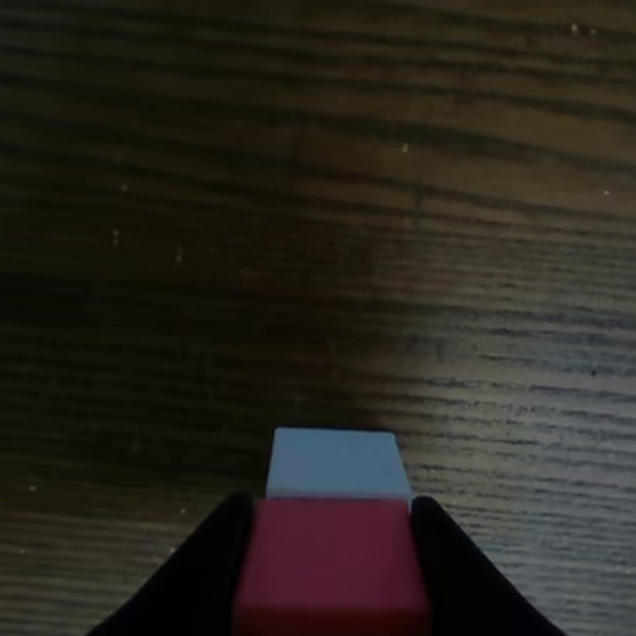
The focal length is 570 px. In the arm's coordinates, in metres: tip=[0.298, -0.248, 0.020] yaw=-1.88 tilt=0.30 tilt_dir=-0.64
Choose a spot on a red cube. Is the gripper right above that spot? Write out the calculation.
Red cube: pixel (334, 569)
Spot straight below the gripper: (324, 531)
Gap right in the picture ≈ 0.001 m
Gap up in the picture ≈ 0.006 m (measured parallel to the ground, though from here the point appears below the landing spot)
Picture right, in the arm's axes = (cos(yaw), sin(yaw)) = (cos(-1.88), sin(-1.88)) = (-0.304, -0.953)
Picture up, in the arm's axes = (-sin(yaw), cos(yaw)) = (0.953, -0.304)
Move = gap right × picture right + gap up × picture up = 0.001 × (-0.304, -0.953) + 0.006 × (0.953, -0.304) = (0.005, -0.003) m
Goal = tip + move = (0.298, -0.248) + (0.005, -0.003) = (0.303, -0.251) m
Length of the move = √(0.005² + (-0.003)²) = 0.006 m
Lined up (within 0.02 m)? 0.006 < 0.02, so yes
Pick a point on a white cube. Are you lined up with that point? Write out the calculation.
White cube: pixel (336, 463)
Spot straight below the gripper: (324, 531)
Gap right in the picture ≈ 0.003 m
Gap up in the picture ≈ 0.007 m
Picture right, in the arm's axes = (cos(yaw), sin(yaw)) = (cos(-1.88), sin(-1.88)) = (-0.304, -0.953)
Picture up, in the arm's axes = (-sin(yaw), cos(yaw)) = (0.953, -0.304)
Move = gap right × picture right + gap up × picture up = 0.003 × (-0.304, -0.953) + 0.007 × (0.953, -0.304) = (0.006, -0.005) m
Goal = tip + move = (0.298, -0.248) + (0.006, -0.005) = (0.304, -0.253) m
Length of the move = √(0.006² + (-0.005)²) = 0.008 m
Lined up (within 0.02 m)? 0.008 < 0.02, so yes
